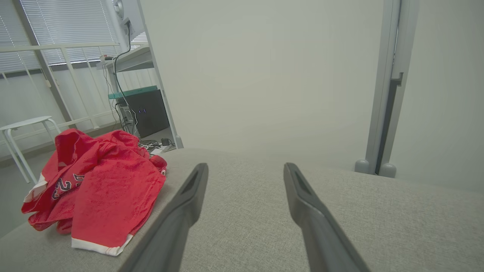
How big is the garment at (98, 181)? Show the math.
True span ≈ 17.7 cm
Edge pixels: (71, 239), (123, 131)
Span in the image = √((123 - 71)² + (239 - 131)²) = 120 px
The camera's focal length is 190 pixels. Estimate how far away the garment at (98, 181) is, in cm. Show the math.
Distance = focal length · true span / span in the image = 190 · 17.7 / 120 = 28.0 cm
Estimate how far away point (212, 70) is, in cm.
78.1
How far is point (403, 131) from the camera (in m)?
0.502
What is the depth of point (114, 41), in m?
2.338
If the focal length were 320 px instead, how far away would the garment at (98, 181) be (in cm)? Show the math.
Distance = focal length · true span / span in the image = 320 · 17.7 / 120 = 47.2 cm
